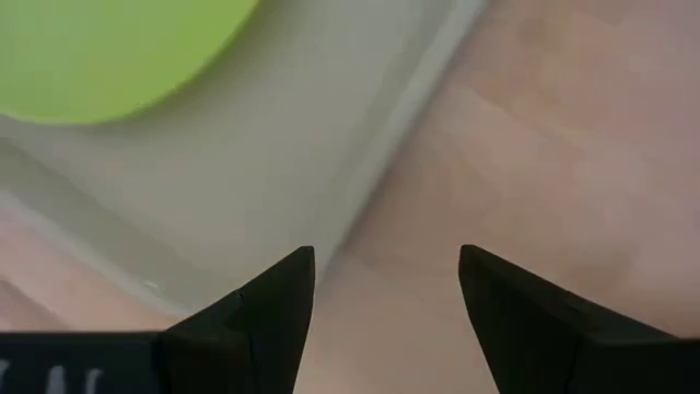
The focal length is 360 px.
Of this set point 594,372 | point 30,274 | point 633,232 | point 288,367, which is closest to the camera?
point 594,372

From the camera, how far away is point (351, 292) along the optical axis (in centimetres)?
17.1

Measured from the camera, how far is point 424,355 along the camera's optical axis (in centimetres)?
16.8

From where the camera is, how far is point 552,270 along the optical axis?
0.15m

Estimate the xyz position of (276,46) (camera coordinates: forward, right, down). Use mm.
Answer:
(163, -35, -71)

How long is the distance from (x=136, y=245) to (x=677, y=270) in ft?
0.83

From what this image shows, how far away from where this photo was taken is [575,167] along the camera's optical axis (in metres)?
0.14

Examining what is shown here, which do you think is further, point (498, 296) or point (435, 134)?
point (435, 134)

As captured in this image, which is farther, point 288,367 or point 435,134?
point 435,134

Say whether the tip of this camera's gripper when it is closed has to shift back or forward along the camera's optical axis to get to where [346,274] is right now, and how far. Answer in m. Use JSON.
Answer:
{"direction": "forward", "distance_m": 0.060}

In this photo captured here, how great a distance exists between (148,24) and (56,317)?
0.19 metres

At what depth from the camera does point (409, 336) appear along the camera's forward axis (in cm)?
16.9

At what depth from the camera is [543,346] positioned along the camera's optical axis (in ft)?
0.22

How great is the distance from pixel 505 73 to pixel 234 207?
14.0cm

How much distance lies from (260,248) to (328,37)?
10.7cm

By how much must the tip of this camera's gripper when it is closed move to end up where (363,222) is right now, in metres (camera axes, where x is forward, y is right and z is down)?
(0.056, -0.005, -0.007)

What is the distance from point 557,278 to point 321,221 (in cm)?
10.8

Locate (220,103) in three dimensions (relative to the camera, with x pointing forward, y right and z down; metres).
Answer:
(0.173, -0.065, -0.047)

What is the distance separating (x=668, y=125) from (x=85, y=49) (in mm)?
261

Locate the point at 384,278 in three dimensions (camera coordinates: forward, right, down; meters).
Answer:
(0.167, 0.015, 0.038)

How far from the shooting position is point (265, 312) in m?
0.06

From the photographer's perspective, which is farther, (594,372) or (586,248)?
(586,248)

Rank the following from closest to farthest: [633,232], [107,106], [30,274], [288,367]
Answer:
[288,367] < [633,232] < [107,106] < [30,274]

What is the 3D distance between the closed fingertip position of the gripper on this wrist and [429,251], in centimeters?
5.8

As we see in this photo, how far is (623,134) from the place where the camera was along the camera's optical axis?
13.9 cm

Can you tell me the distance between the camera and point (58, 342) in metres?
0.03

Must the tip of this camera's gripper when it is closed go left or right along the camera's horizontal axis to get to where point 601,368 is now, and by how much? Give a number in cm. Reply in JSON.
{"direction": "right", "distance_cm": 2.7}
